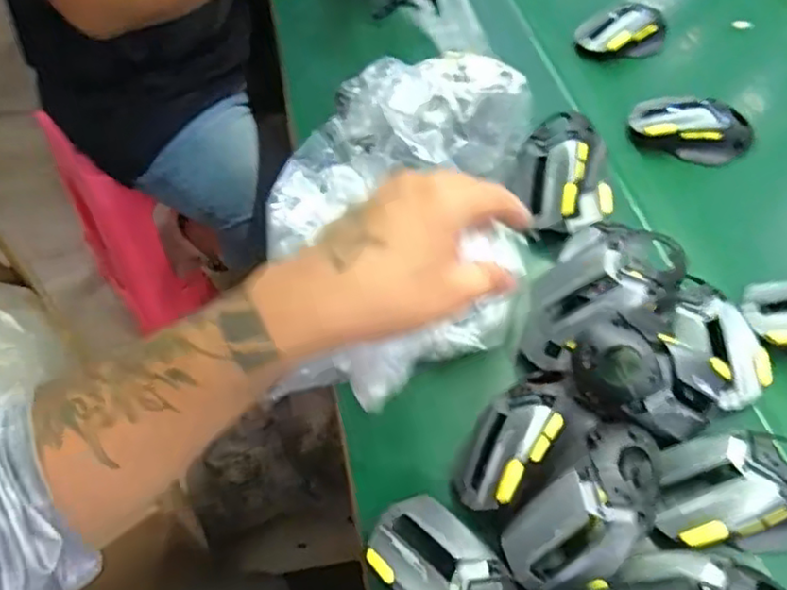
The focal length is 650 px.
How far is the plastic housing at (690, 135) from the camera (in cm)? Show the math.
Edges: (630, 113), (752, 143)
True size: about 12.6 cm
Apparent size = sqrt((752 - 630)^2 + (143 - 113)^2) = 126 px
Depth = focal length * true size / apparent size = 650 * 12.6 / 126 = 65.0 cm
